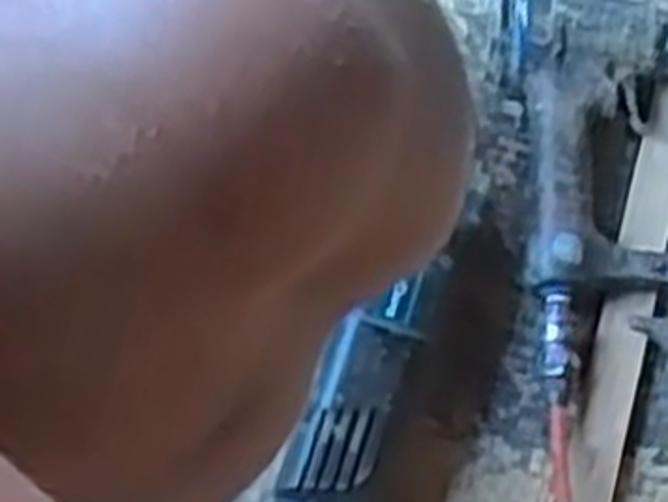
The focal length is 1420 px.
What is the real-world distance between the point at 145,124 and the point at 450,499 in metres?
0.508

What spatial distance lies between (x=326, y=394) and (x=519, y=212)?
0.563ft

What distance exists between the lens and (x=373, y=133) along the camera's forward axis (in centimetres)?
30.1

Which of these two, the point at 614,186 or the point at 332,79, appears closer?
the point at 332,79

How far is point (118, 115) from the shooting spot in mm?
279

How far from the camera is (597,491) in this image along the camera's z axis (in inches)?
28.97

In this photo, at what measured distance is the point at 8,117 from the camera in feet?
0.950

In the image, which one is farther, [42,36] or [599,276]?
[599,276]

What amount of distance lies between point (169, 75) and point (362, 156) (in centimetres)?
4.7

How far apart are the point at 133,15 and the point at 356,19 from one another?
0.045 meters

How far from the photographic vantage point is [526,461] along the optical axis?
29.73 inches

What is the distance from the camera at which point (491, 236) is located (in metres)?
0.822

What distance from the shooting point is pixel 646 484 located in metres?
0.754

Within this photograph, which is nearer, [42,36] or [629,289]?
[42,36]

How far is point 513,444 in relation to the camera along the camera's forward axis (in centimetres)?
76.3

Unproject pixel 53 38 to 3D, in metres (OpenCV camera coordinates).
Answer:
(-0.056, -0.042, 0.288)

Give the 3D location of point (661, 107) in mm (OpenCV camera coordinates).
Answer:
(195, -86, 833)

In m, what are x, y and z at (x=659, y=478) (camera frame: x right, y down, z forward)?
(0.176, 0.123, 0.755)

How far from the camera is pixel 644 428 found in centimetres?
77.1

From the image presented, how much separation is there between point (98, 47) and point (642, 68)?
0.586m

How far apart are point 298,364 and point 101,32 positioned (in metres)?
0.108
